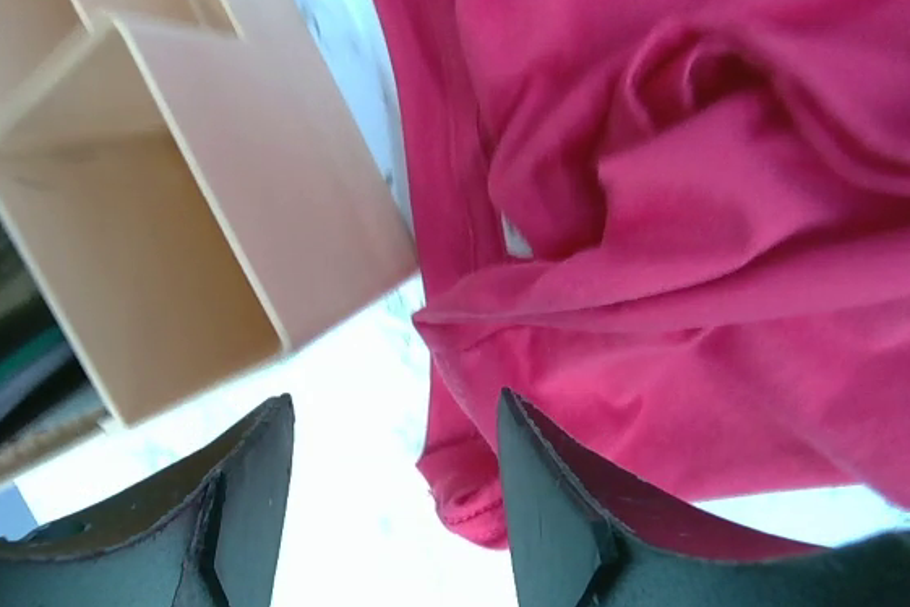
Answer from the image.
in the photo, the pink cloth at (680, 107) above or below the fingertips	above
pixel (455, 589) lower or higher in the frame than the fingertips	lower
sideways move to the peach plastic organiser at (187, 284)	left by 67 mm
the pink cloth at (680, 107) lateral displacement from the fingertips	right by 69 mm
